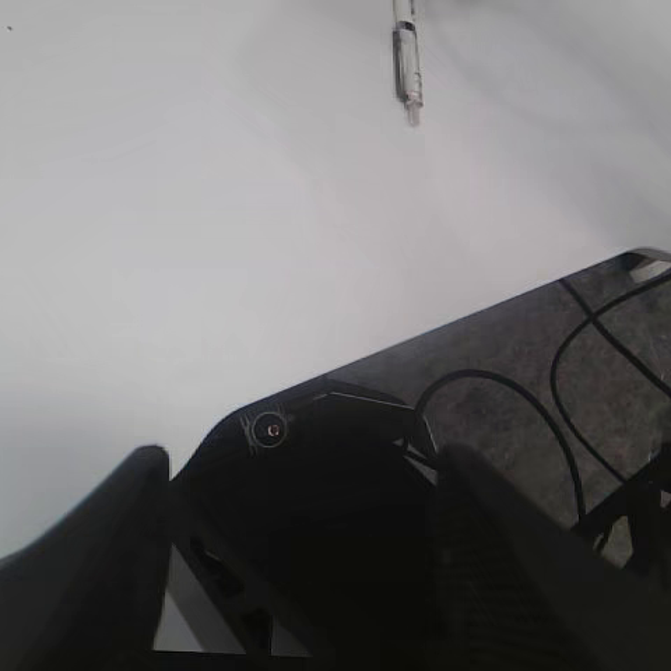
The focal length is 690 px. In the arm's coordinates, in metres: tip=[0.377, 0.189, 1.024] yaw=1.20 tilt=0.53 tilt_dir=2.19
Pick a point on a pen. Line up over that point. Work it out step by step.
Pen: at (407, 62)
Spot straight below the gripper: (147, 404)
Error right in the picture ~ 0.151 m
Error up in the picture ~ 0.208 m
Picture right, in the arm's axes = (cos(yaw), sin(yaw)) = (cos(1.20), sin(1.20)) = (0.362, 0.932)
Picture up, in the arm's axes = (-sin(yaw), cos(yaw)) = (-0.932, 0.362)
Move = error right * picture right + error up * picture up = 0.151 * (0.362, 0.932) + 0.208 * (-0.932, 0.362) = (-0.139, 0.216) m
Target = tip + move = (0.377, 0.189) + (-0.139, 0.216) = (0.238, 0.405) m
Length of the move = sqrt((-0.139)**2 + 0.216**2) = 0.257 m
Lined up to begin with (within 0.02 m)? 0.257 >= 0.02, so no
